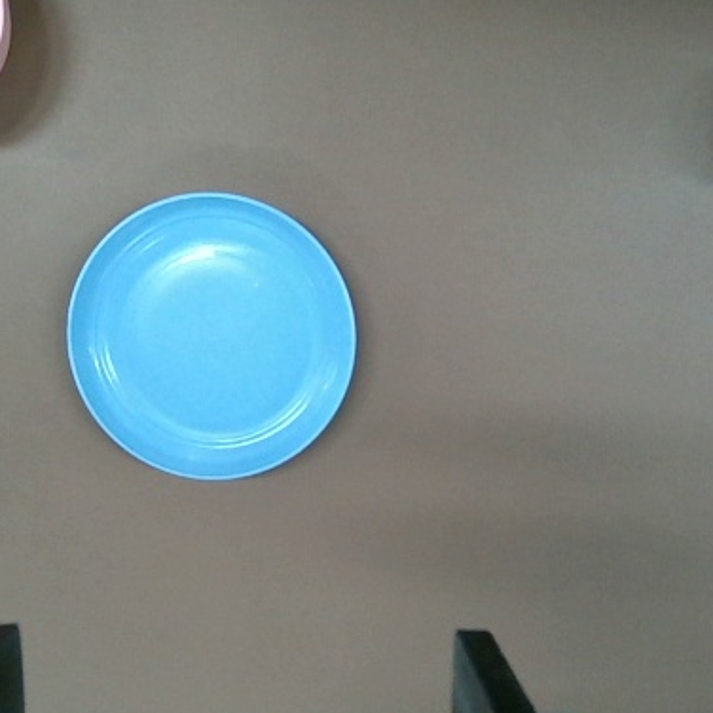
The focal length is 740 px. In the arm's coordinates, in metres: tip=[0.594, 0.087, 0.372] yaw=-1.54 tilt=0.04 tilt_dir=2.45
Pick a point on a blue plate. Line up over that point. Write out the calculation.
Blue plate: pixel (209, 310)
Going straight down, the gripper lands at: (286, 389)
Gap right in the picture ≈ -0.054 m
Gap up in the picture ≈ 0.058 m
Picture right, in the arm's axes = (cos(yaw), sin(yaw)) = (cos(-1.54), sin(-1.54)) = (0.031, -1.000)
Picture up, in the arm's axes = (-sin(yaw), cos(yaw)) = (1.000, 0.031)
Move = gap right × picture right + gap up × picture up = -0.054 × (0.031, -1.000) + 0.058 × (1.000, 0.031) = (0.056, 0.056) m
Goal = tip + move = (0.594, 0.087) + (0.056, 0.056) = (0.650, 0.143) m
Length of the move = √(0.056² + 0.056²) = 0.079 m
Already lined up (within 0.02 m)? 0.079 ≥ 0.02, so no
